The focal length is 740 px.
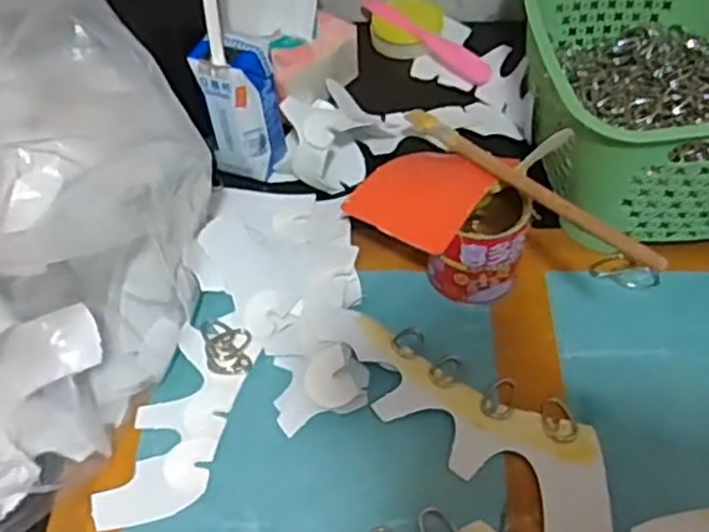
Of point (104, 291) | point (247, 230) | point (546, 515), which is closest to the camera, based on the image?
point (546, 515)

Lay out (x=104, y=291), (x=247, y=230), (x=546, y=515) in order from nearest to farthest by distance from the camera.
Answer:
(x=546, y=515) → (x=104, y=291) → (x=247, y=230)

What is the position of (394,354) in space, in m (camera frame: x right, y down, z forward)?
(0.026, 0.058, 0.474)

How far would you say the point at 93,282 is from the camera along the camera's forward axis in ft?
1.468

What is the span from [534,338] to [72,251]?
0.959 ft

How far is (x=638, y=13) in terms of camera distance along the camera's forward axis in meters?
0.653

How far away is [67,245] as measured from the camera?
1.434 feet

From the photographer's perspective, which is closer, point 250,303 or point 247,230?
point 250,303

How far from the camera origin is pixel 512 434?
0.440 meters

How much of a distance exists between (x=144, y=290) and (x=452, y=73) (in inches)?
14.24

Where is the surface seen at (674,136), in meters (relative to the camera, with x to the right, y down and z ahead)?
(0.189, -0.076, 0.432)

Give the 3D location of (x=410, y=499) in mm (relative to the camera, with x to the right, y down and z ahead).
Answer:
(33, 135, 420)

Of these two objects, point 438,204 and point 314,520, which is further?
point 438,204

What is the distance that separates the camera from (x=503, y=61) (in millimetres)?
649

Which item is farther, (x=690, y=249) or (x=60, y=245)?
(x=690, y=249)

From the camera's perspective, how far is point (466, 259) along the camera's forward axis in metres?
0.472

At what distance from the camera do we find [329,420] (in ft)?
1.483

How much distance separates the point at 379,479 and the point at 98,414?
0.581 feet

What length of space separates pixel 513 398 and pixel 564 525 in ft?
0.284

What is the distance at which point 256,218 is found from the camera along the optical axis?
56.6cm

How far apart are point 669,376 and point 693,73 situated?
265mm

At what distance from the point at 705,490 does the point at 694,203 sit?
0.621ft

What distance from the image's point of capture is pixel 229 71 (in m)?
0.527
